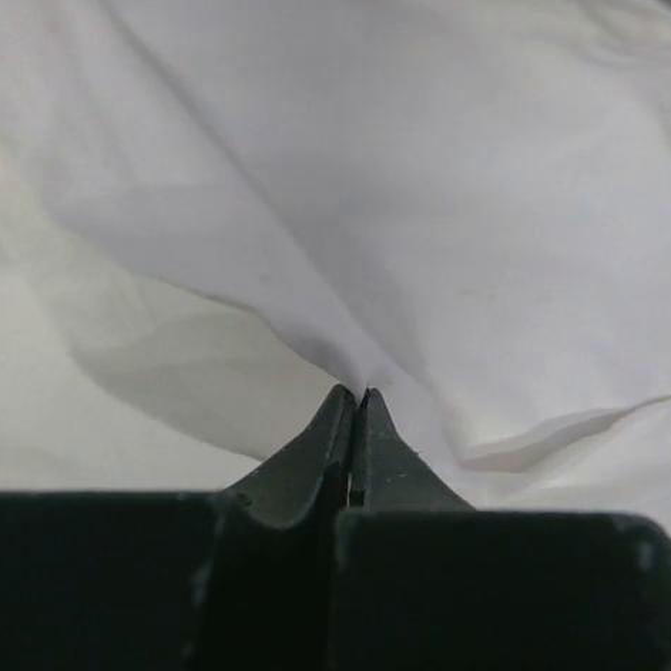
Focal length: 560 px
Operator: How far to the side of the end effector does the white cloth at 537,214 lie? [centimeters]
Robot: 7.0 centimeters to the right
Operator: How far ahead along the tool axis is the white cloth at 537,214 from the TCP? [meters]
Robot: 0.108 meters
